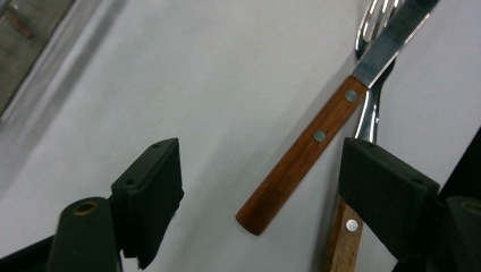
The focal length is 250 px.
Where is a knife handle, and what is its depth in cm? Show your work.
Pixel: (259, 210)
Edge pixels: (245, 228), (361, 83)
Size in the image = √((361 - 245)² + (228 - 83)²) = 186 px
Physical size ≈ 10.3 cm
Depth = focal length × physical size / size in the image = 250 × 10.3 / 186 = 13.8 cm
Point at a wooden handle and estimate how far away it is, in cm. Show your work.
Pixel: (345, 239)
Edge pixels: (330, 234), (360, 240)
Size in the image = √((360 - 330)² + (240 - 234)²) = 31 px
Physical size ≈ 1.5 cm
Depth = focal length × physical size / size in the image = 250 × 1.5 / 31 = 12.1 cm
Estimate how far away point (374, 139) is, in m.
0.139
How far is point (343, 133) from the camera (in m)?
0.139
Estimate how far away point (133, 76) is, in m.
0.140
